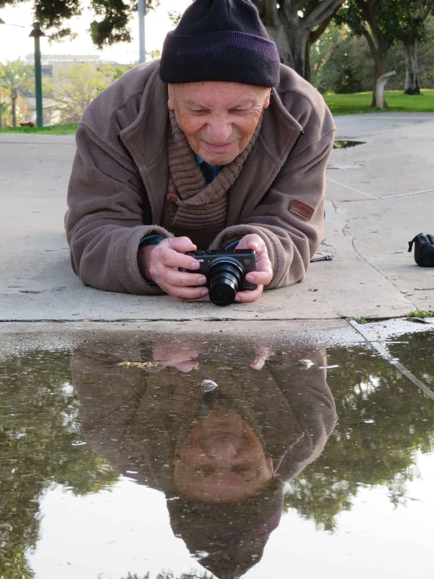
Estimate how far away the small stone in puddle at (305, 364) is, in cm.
248.6
